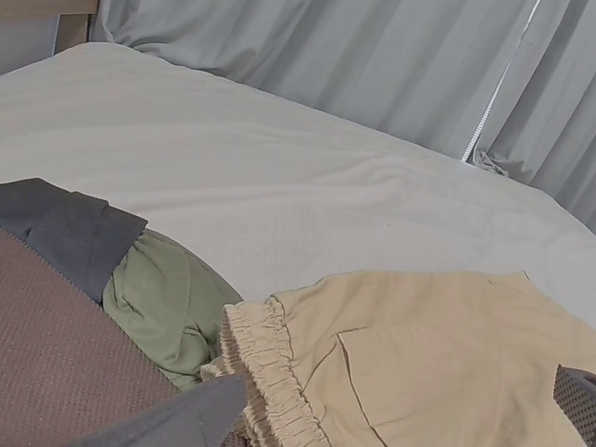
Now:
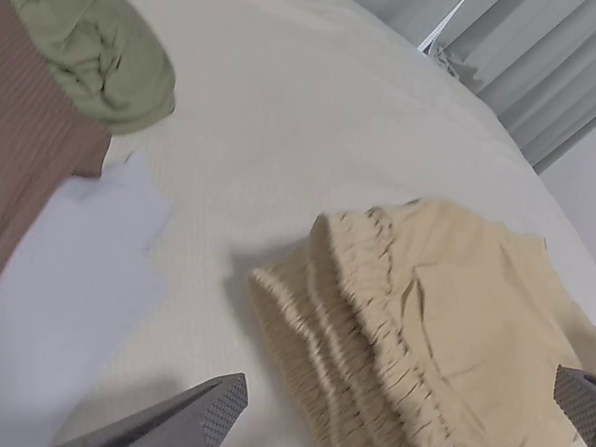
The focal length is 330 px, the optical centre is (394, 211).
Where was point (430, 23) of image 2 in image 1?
[467, 133]
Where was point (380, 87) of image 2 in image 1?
[441, 241]
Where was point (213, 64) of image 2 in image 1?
hidden
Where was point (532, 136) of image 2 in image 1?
[595, 204]
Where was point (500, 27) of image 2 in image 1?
[532, 115]
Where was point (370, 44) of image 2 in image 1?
[420, 188]
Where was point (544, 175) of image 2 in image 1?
out of view
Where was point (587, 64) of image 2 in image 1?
out of view
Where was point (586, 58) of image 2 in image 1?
out of view
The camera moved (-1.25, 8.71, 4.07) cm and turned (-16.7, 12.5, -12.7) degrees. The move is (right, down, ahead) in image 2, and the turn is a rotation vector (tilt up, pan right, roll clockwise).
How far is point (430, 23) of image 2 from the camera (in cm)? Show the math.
Same point in image 1: (467, 133)
Lens distortion: too large to triangulate
Depth ≈ 120.6 cm
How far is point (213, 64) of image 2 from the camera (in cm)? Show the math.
Same point in image 1: hidden, so can't triangulate
Depth ≈ 23.4 cm
